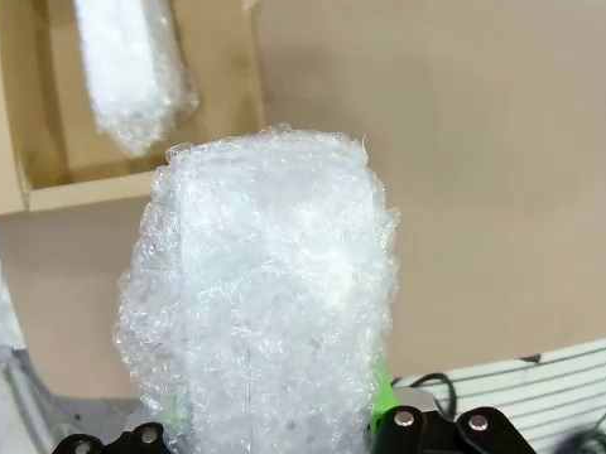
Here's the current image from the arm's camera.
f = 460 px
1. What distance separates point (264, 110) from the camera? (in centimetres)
37.2 cm.
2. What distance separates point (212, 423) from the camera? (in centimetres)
10.0 cm.
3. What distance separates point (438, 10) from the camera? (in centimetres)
35.4 cm.
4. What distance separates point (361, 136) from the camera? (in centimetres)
38.0 cm.
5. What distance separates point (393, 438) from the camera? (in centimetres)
9.6 cm.
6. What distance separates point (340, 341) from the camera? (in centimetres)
10.5 cm.
